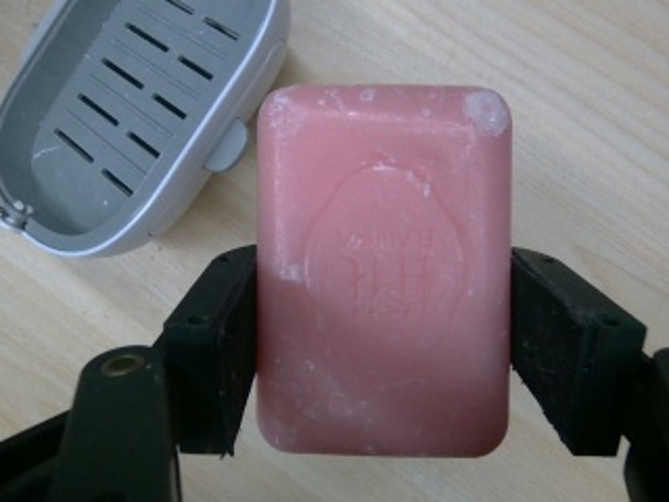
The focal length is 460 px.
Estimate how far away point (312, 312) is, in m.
0.087
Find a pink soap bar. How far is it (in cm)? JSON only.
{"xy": [383, 241], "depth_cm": 8.6}
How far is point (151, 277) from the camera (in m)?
0.200
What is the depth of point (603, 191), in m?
0.186
